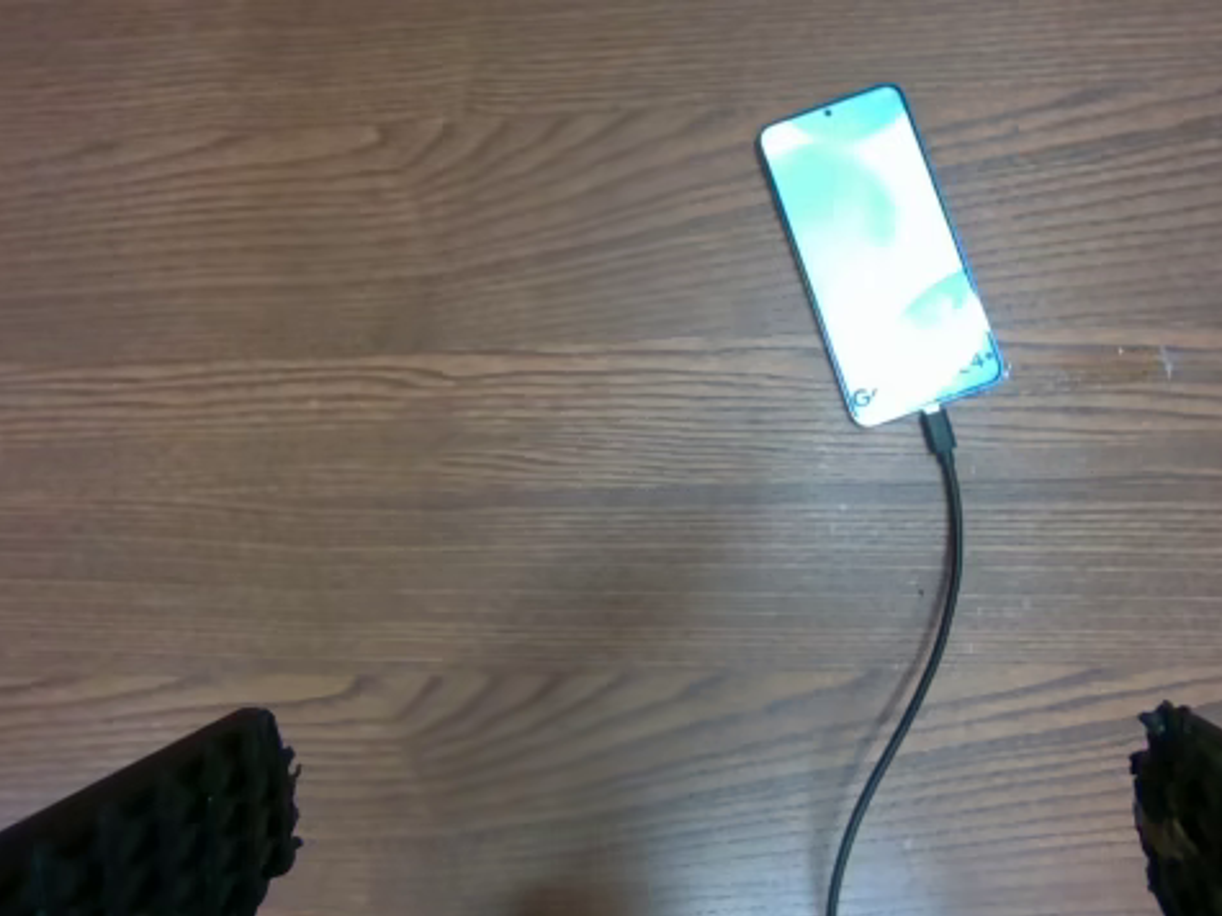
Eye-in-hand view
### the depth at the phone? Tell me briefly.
About 15.7 inches from the camera.

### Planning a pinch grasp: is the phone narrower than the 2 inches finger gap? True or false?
false

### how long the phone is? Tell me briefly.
Approximately 6.1 inches.

